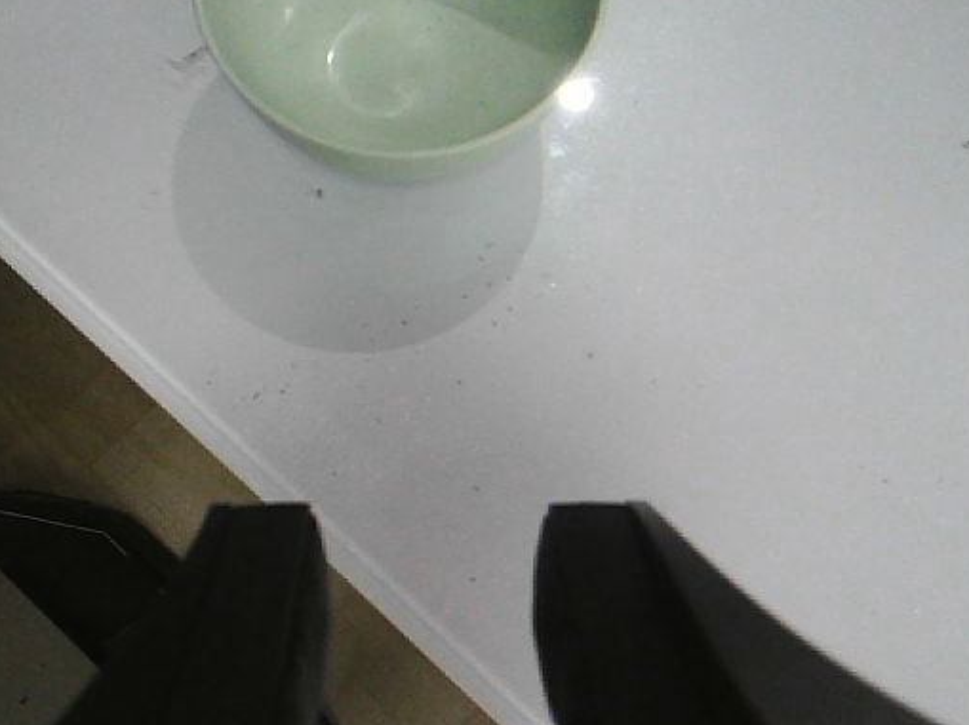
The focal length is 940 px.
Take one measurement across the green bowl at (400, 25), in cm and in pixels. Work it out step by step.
Real span ≈ 12.1 cm
Opposite edges: (204, 33), (593, 33)
Span in the image = 593 - 204 = 389 px
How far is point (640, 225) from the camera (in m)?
0.346
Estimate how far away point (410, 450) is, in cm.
31.8
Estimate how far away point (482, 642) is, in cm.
29.9
